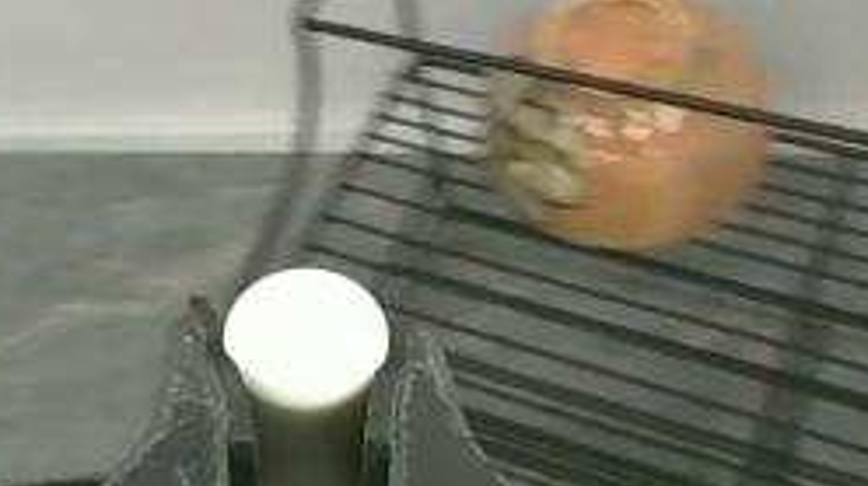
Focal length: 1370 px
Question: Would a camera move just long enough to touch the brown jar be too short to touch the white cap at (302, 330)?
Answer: No

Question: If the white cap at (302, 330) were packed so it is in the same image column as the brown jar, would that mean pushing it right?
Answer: Yes

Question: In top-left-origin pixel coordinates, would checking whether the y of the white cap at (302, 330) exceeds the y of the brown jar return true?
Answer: Yes

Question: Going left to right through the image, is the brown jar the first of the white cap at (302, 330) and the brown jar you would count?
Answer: No

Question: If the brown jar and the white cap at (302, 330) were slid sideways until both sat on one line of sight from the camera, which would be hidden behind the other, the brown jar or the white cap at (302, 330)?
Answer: The brown jar

